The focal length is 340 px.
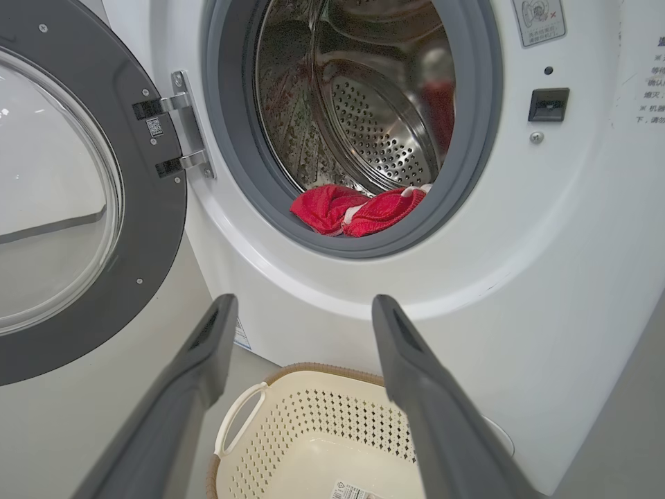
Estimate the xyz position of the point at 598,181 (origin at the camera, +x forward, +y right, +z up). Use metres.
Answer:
(0.241, 0.176, 0.046)

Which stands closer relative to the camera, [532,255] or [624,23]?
[624,23]

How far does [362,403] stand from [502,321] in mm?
231

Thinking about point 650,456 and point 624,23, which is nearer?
point 624,23

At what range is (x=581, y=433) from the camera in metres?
0.353

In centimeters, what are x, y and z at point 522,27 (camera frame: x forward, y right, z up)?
(23.3, 12.6, 14.7)

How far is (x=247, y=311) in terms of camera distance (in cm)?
59.5

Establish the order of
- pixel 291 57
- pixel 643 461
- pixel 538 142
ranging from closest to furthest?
pixel 538 142 → pixel 643 461 → pixel 291 57

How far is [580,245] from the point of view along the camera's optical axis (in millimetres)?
268

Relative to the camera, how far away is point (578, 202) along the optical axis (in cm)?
25.6

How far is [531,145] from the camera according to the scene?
267mm

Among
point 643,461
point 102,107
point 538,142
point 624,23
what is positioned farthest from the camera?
point 643,461

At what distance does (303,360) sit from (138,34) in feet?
1.727

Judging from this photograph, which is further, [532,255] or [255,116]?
[255,116]

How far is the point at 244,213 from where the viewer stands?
19.33 inches

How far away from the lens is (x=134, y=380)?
674 millimetres

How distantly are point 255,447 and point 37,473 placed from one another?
0.435 m

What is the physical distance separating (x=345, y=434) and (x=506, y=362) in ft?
0.896

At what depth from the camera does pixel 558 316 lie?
1.000 feet

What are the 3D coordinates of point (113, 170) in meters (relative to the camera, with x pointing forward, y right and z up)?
(0.373, -0.260, 0.095)

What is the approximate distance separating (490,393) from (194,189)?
18.43 inches

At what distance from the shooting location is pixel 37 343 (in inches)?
14.47

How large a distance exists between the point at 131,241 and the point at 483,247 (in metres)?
0.406
